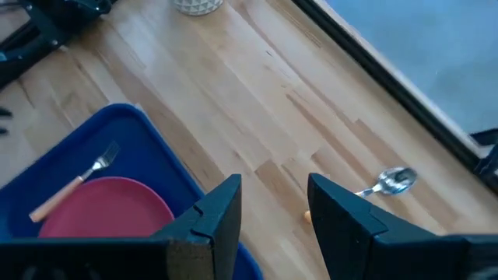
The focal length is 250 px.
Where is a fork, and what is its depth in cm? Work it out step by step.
Pixel: (104, 159)
Opposite edges: (32, 221), (118, 147)
Size in the image = √((118 - 32)² + (221 - 147)²) = 113 px
Physical size ≈ 19.6 cm
Distance from the camera = focal length × physical size / size in the image = 250 × 19.6 / 113 = 43.4 cm
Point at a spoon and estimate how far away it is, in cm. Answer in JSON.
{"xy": [397, 179], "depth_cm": 41.3}
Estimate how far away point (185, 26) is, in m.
0.516
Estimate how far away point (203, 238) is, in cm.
5.6
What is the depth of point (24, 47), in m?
0.513
